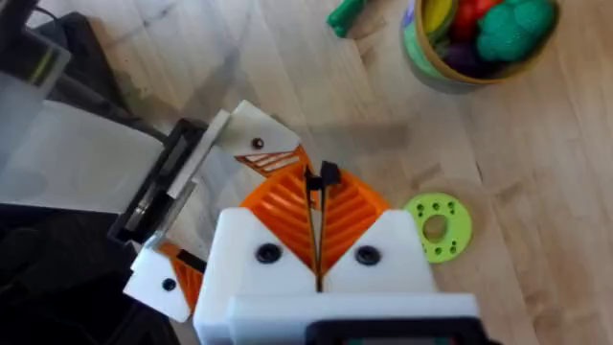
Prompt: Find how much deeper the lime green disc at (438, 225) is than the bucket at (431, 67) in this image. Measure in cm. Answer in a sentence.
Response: The extra depth of the lime green disc at (438, 225) over the bucket at (431, 67) is 8 centimeters.

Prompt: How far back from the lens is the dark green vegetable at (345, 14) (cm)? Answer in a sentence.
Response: The estimated depth of the dark green vegetable at (345, 14) from the camera is 42 centimeters.

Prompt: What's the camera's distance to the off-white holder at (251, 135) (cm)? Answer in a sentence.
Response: The camera's distance to the off-white holder at (251, 135) comes out to 27 centimeters.

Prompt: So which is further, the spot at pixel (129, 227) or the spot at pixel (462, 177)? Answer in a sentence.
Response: Of the spot at pixel (129, 227) and the spot at pixel (462, 177), the one sitting further away is the spot at pixel (462, 177).

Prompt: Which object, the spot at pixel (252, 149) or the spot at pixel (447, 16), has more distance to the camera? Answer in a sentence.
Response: Of the spot at pixel (252, 149) and the spot at pixel (447, 16), the one sitting further away is the spot at pixel (447, 16).

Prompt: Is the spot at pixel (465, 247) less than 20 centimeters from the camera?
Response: No.

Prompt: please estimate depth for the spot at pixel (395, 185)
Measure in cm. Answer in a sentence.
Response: The picture puts the spot at pixel (395, 185) at a depth of 46 centimeters.

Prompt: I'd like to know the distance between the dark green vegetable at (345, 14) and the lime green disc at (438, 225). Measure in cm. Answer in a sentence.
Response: The distance from the dark green vegetable at (345, 14) to the lime green disc at (438, 225) is 29 centimeters.

